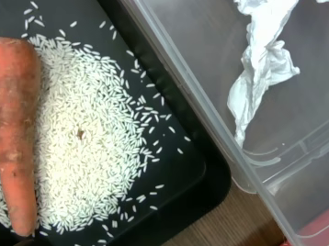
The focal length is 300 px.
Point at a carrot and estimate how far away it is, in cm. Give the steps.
Location: (13, 123)
Edge pixels: (9, 38), (9, 217)
Size in pixels = 217 - 38 = 179 px
Actual size: about 12.8 cm
Distance = focal length * actual size / size in pixels = 300 * 12.8 / 179 = 21.5 cm
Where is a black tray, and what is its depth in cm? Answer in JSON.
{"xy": [195, 184], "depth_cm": 25.8}
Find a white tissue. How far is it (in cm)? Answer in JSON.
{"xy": [265, 49], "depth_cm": 20.1}
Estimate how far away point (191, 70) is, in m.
0.238
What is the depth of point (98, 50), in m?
0.225
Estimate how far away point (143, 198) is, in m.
0.254
